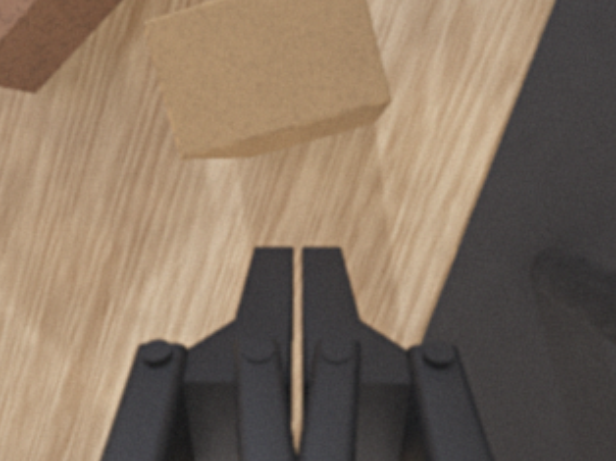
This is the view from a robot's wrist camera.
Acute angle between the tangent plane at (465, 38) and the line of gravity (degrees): 90
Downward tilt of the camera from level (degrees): 82
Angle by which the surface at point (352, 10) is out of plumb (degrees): 90
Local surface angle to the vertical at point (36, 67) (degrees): 0
